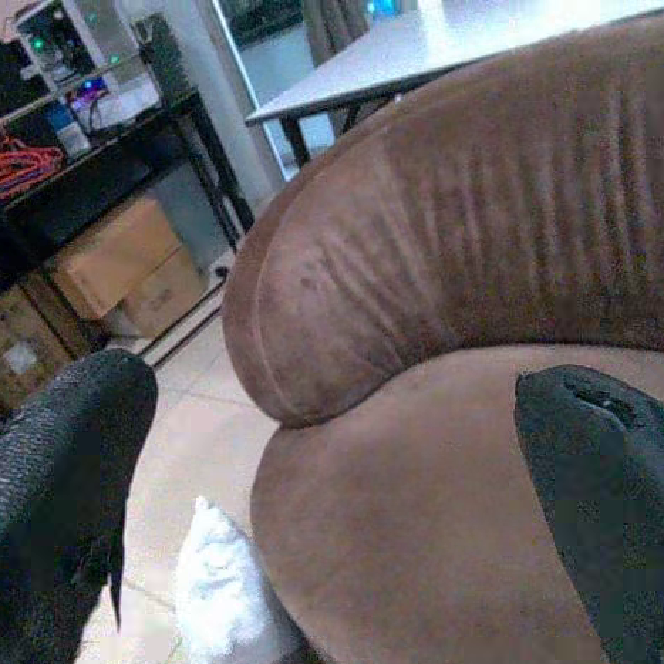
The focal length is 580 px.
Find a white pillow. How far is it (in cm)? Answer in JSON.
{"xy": [239, 632], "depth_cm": 67.2}
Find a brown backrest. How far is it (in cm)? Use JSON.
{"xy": [542, 195], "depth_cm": 74.6}
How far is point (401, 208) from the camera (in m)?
0.83
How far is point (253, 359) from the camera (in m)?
0.83
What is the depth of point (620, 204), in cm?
69.4
